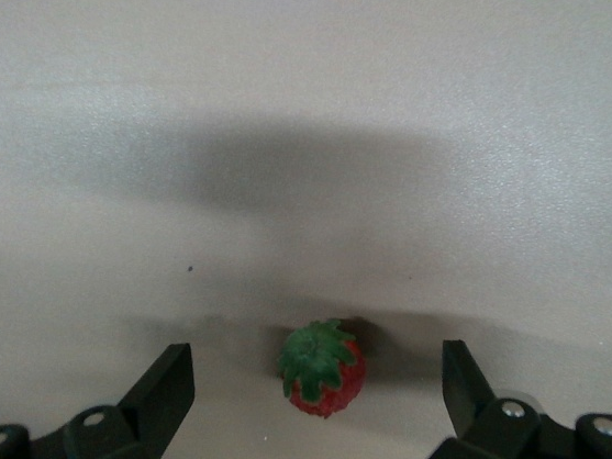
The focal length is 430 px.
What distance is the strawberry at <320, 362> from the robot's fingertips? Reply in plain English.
Around 20 mm to the strawberry at <320, 362>.

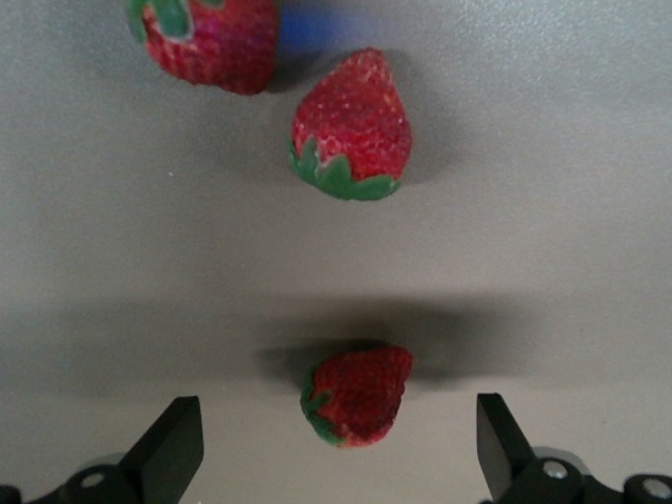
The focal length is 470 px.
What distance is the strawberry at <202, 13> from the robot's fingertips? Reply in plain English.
Around 128 mm to the strawberry at <202, 13>.

